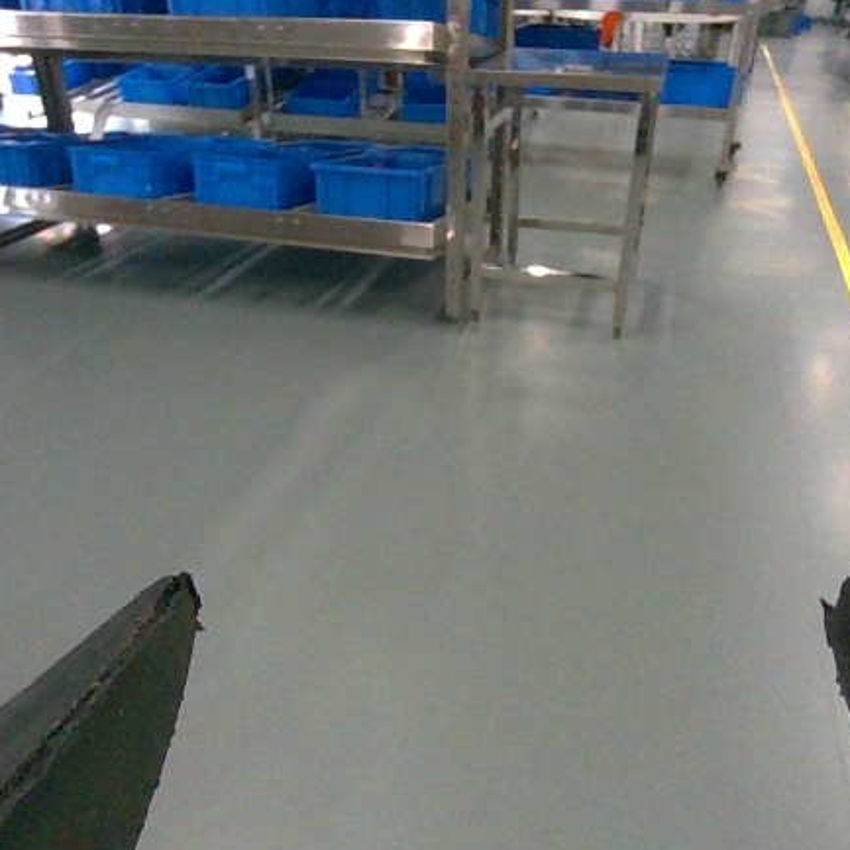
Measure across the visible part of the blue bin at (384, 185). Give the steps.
Real size ≈ 39.8 cm
Edges: (317, 185), (446, 185)
Apparent size = 446 - 317 = 129 px
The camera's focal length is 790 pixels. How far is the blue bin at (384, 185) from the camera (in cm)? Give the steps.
Depth = focal length × real size / apparent size = 790 × 39.8 / 129 = 243.7 cm
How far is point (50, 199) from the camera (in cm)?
266.9
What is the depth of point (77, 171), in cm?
261.7
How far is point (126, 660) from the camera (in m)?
0.080
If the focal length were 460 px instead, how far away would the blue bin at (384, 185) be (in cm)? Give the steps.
Depth = focal length × real size / apparent size = 460 × 39.8 / 129 = 141.9 cm
